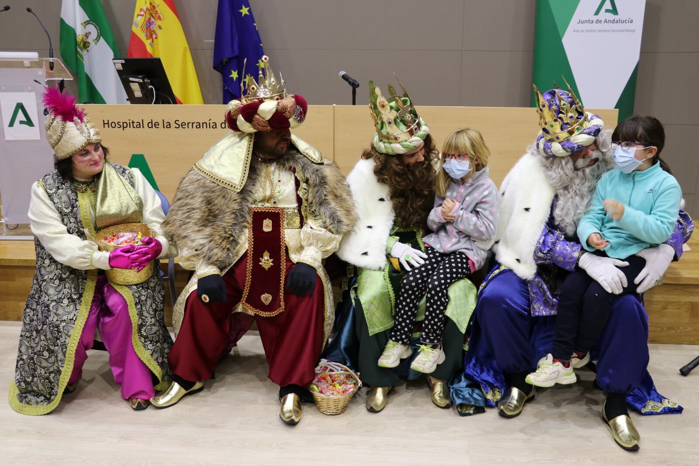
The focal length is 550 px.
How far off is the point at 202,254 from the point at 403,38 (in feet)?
11.3

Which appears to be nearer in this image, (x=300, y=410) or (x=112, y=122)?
(x=300, y=410)

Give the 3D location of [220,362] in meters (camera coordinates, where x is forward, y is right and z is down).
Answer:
(3.02, -0.71, 0.71)

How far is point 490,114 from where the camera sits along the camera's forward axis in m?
3.43

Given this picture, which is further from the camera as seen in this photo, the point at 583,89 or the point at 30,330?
the point at 583,89

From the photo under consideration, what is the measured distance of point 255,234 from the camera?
8.55 feet

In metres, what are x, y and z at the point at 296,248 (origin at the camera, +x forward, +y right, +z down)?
(2.64, -0.25, 0.08)

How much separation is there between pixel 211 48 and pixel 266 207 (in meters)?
3.30

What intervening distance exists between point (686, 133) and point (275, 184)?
172 inches

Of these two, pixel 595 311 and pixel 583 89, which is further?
pixel 583 89

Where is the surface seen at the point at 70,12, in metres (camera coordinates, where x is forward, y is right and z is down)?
(4.98, -2.53, -2.00)

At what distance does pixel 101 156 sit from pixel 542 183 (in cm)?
205

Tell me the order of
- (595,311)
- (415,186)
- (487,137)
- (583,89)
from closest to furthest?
(595,311) < (415,186) < (487,137) < (583,89)

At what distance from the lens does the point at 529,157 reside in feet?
8.75

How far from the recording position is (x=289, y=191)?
2.65 m

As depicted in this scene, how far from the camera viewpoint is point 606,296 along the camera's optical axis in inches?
89.5

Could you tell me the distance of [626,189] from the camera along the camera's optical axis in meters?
2.35

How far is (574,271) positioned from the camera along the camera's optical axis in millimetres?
2402

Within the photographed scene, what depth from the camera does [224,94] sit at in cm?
525

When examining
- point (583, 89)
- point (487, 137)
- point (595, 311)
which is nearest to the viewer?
point (595, 311)

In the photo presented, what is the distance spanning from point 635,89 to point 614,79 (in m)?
0.59

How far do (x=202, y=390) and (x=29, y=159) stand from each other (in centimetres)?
235

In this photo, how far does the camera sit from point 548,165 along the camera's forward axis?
8.40ft
